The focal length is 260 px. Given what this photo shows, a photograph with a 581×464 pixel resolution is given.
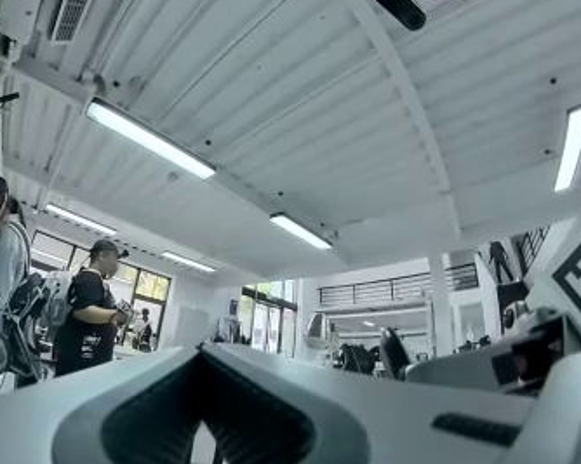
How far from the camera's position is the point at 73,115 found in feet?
5.754

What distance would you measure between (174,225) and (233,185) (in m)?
1.684

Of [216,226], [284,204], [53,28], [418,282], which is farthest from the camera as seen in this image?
[418,282]

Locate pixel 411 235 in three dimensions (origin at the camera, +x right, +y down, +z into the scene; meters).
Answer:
(1.946, 0.067, 4.345)

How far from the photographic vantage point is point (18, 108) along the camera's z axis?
58.52 inches

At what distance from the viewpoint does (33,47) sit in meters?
1.084

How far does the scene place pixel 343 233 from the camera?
4.108 metres

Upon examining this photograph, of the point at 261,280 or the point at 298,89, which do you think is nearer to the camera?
the point at 298,89

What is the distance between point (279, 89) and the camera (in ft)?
6.307

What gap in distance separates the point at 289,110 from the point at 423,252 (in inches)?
127.33

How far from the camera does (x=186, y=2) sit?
1202 mm

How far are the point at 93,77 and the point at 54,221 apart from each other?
12.567 ft

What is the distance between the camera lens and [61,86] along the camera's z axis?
1.361m

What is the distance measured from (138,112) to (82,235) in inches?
133.09

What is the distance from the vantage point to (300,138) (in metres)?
2.426

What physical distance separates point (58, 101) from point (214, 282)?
4.078 metres

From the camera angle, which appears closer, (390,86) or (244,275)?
(390,86)

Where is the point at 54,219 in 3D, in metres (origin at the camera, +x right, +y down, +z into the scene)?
(-4.162, -0.168, 3.443)

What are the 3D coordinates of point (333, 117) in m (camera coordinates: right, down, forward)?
(0.400, -0.969, 2.217)

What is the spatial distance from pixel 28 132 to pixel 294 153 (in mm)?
2975

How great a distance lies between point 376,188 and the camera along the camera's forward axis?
10.486ft

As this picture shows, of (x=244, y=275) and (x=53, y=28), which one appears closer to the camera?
(x=53, y=28)

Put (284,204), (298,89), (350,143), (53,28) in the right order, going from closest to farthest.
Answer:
(53,28), (298,89), (350,143), (284,204)
